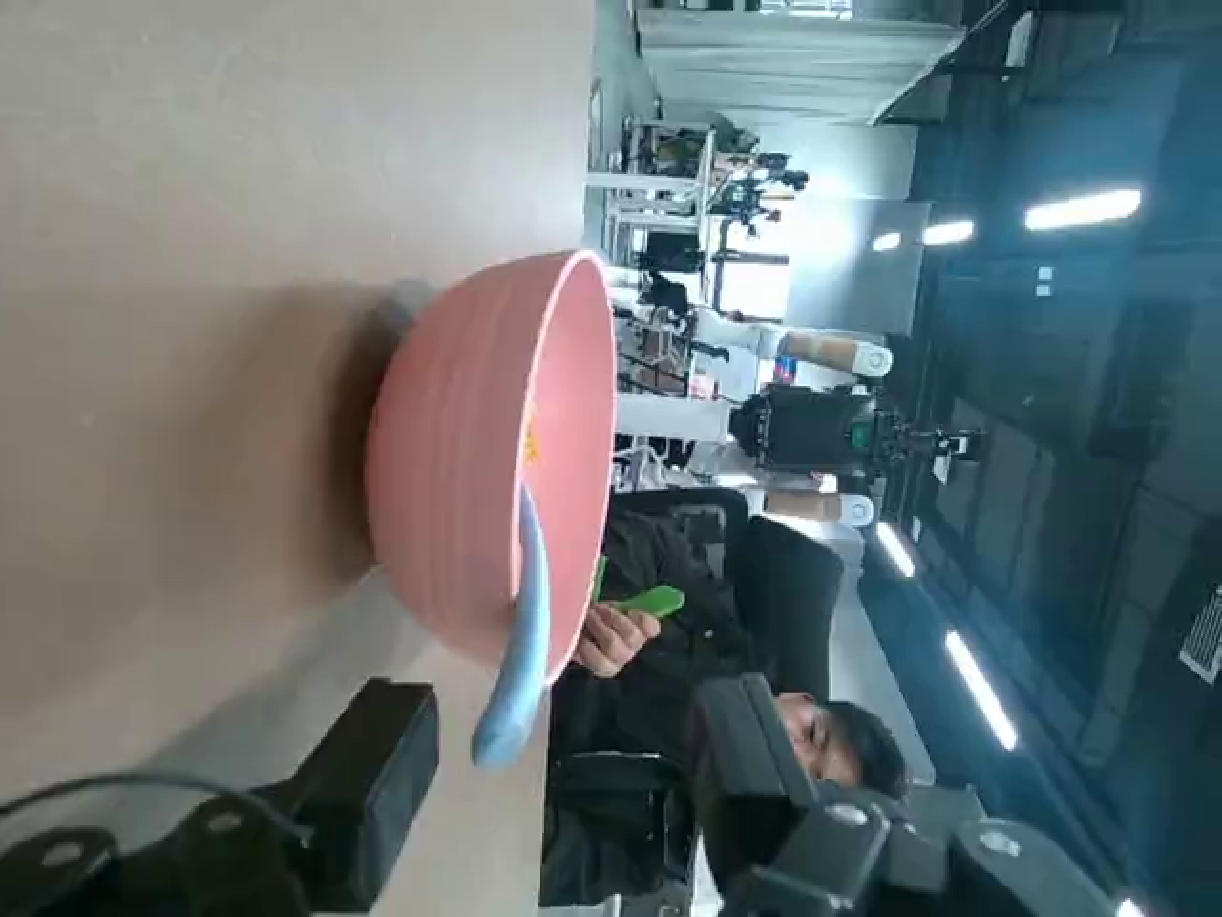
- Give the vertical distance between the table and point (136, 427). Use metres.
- Its height is 0.000 m.
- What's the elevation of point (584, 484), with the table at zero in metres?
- Its height is 0.051 m.
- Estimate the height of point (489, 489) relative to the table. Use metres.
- It's 0.050 m up.
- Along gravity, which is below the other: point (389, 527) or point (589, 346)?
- Point (389, 527) is lower.
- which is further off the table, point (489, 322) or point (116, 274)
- It's point (489, 322).
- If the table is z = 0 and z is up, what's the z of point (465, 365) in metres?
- Its height is 0.038 m.
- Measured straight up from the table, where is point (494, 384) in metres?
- It's 0.048 m up.
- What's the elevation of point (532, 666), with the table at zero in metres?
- It's 0.066 m up.
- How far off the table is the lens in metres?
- It's 0.099 m up.
